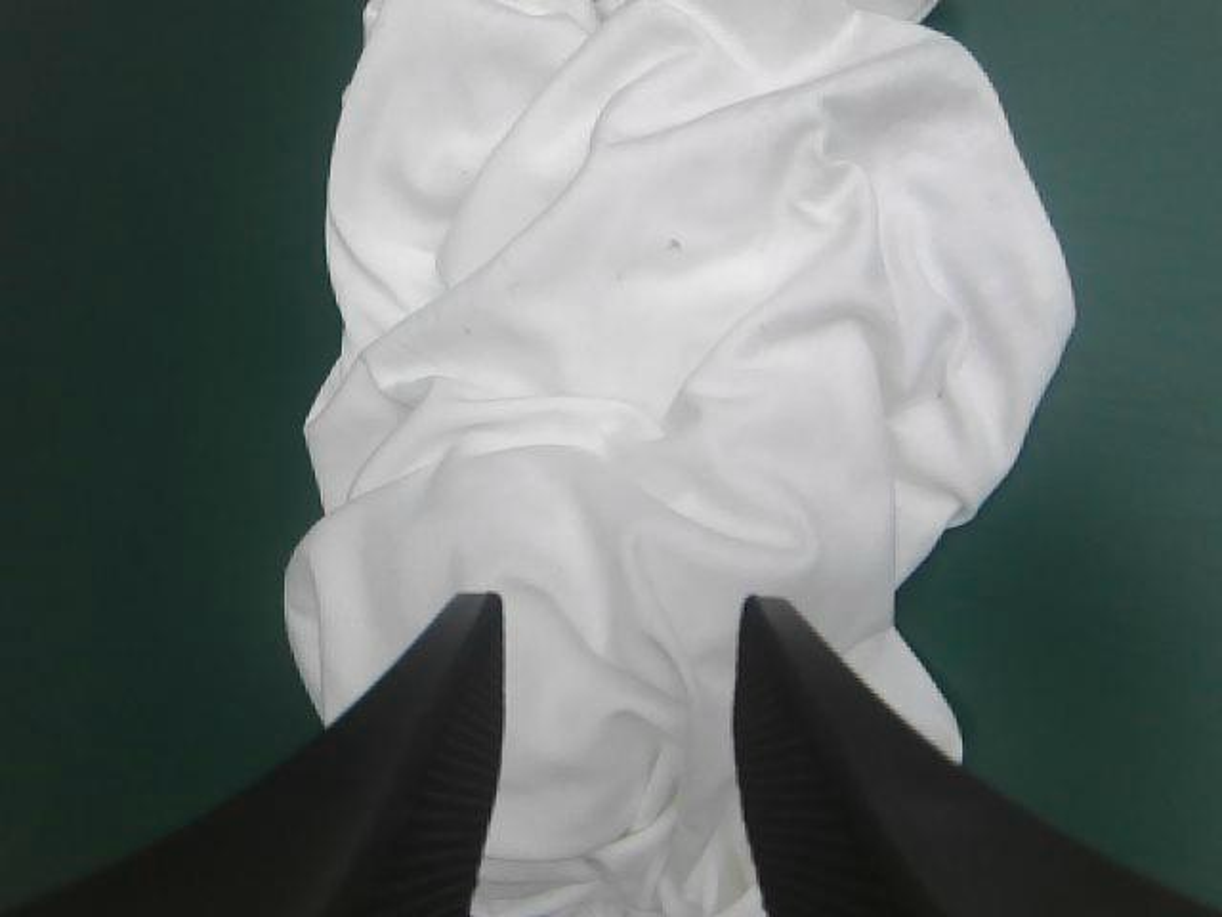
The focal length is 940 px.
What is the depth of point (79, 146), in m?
0.392
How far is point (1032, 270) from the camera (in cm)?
23.7
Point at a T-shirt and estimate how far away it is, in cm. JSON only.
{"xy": [671, 363], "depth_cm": 25.8}
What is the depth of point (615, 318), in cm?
26.3
